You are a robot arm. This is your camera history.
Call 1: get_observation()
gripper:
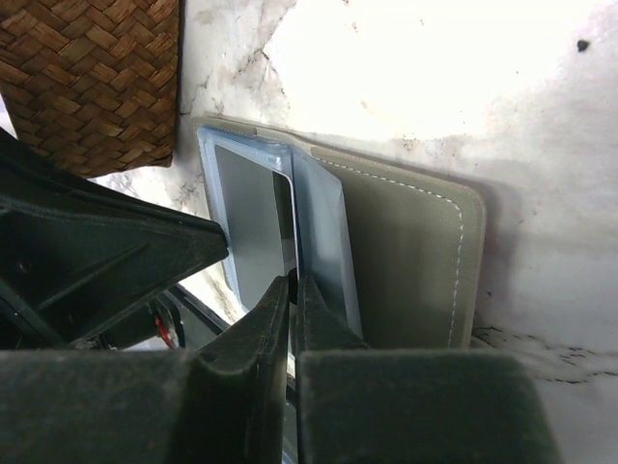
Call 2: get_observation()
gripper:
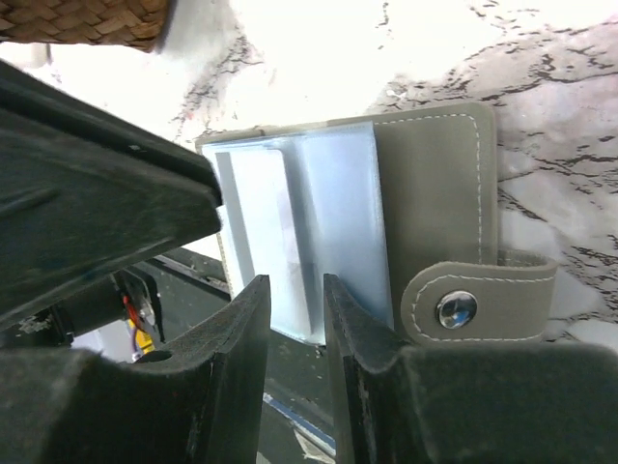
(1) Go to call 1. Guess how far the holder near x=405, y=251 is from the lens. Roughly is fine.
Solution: About 105 mm
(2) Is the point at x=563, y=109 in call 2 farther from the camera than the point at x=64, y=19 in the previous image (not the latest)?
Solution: No
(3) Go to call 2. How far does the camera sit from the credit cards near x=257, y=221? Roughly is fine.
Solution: About 172 mm
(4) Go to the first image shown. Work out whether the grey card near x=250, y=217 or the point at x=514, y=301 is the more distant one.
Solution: The grey card near x=250, y=217
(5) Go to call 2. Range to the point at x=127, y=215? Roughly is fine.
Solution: About 86 mm
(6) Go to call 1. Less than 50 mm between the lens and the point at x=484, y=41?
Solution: No
